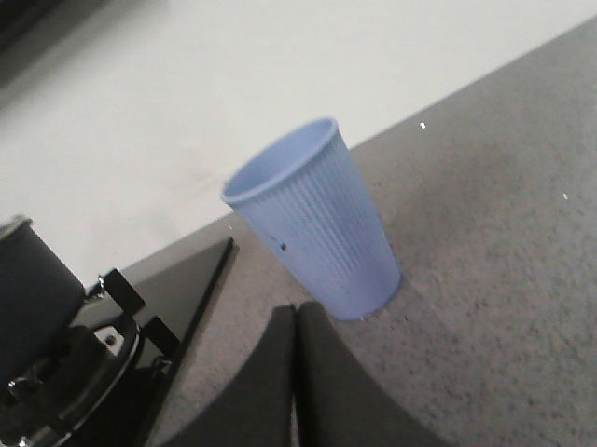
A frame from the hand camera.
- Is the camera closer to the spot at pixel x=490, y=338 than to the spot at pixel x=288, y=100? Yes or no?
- Yes.
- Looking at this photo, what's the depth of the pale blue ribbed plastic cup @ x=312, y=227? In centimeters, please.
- Around 25 cm.
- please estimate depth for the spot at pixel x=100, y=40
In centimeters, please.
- Around 55 cm.
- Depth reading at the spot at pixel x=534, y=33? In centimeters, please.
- Around 50 cm.
